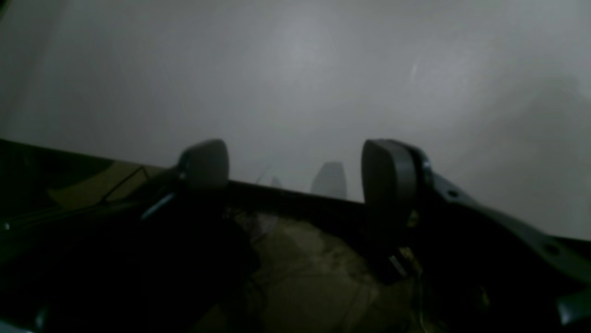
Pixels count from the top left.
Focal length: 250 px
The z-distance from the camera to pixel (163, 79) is 17.0 cm.
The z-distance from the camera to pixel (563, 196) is 13.4 cm.
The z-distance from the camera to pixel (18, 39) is 18.5 cm.
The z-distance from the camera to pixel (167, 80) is 16.9 cm.
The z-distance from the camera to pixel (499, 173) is 14.0 cm.
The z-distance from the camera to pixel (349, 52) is 15.0 cm.
